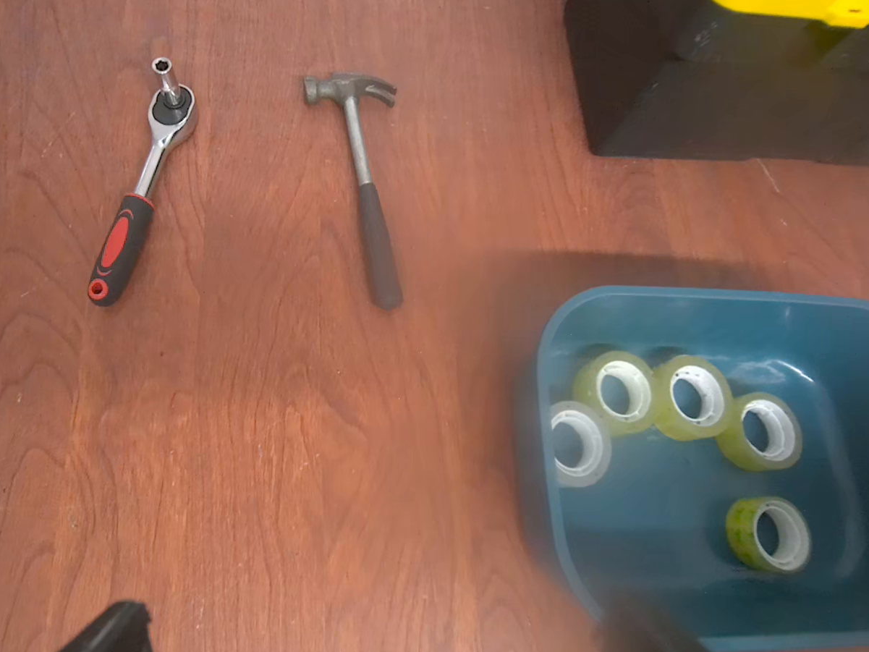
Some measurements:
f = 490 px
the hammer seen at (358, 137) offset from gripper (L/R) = Left: 1.7 centimeters.
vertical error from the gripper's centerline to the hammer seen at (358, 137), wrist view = Up: 5.0 centimeters.
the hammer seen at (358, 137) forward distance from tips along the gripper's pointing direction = 30.0 centimeters.
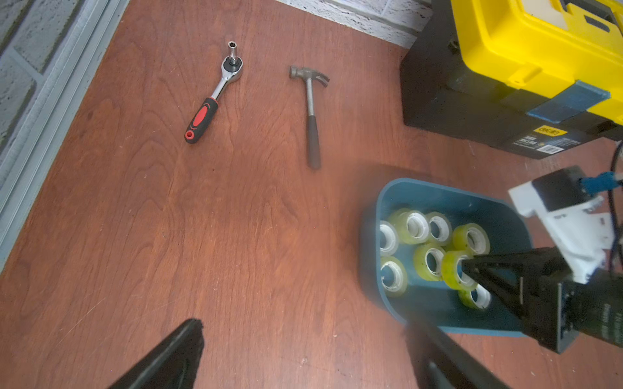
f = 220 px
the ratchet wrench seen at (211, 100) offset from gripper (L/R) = Left: 13.2 centimeters.
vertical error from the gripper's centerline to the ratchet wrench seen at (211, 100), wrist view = Up: 6.6 centimeters.
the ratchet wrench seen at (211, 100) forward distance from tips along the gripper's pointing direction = 26.5 centimeters.
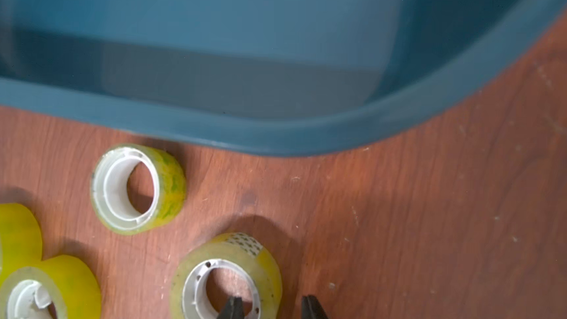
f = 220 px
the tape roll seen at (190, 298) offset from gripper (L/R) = Left: 3.9 centimeters.
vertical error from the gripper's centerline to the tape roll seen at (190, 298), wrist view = Up: 0.3 centimeters.
